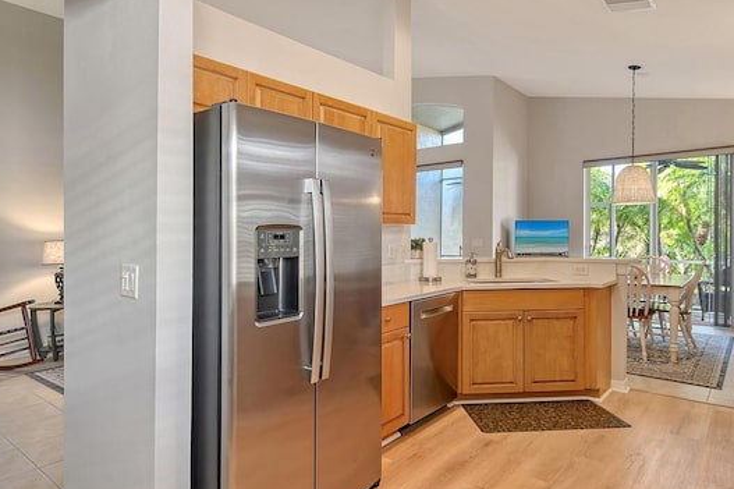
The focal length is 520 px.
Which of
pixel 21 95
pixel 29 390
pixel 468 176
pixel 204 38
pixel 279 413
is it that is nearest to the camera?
pixel 279 413

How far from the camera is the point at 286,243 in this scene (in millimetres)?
1967

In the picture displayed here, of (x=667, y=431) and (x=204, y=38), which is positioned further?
(x=667, y=431)

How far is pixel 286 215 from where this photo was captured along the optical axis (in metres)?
1.95

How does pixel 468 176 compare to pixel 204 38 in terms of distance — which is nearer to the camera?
pixel 204 38

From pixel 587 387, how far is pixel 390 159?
7.18 ft

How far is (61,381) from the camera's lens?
4.37 meters

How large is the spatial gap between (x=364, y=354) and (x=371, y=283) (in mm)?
323

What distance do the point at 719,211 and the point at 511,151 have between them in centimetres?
278

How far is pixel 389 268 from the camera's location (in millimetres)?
3895

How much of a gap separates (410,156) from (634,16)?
2146 millimetres

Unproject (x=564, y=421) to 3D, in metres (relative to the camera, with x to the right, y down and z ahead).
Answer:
(1.29, 1.16, 3.44)

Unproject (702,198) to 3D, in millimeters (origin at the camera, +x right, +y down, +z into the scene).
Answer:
(4550, -623, 7179)

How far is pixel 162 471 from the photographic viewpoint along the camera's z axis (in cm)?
175

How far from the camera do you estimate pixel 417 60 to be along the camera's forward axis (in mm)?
6202

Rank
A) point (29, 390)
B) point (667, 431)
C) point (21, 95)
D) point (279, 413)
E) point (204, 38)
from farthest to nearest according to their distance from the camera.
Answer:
point (21, 95), point (29, 390), point (667, 431), point (204, 38), point (279, 413)

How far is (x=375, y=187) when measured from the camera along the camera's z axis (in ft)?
8.01

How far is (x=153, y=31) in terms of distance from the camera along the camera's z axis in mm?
1748

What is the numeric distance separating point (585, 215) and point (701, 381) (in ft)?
12.8

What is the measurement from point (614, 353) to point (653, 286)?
1357mm

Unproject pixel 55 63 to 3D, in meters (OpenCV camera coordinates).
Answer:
(-3.36, -1.95, 5.56)

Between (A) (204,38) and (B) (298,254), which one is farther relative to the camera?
(A) (204,38)

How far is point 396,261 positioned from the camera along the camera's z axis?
3974mm
